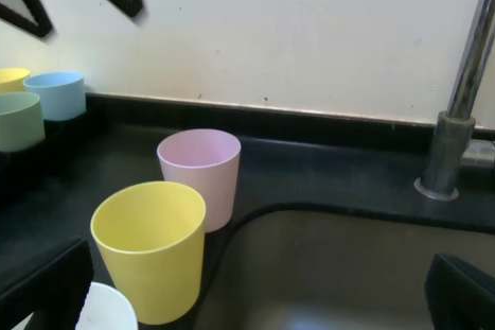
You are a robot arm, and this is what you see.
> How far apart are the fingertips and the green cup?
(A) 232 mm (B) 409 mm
B
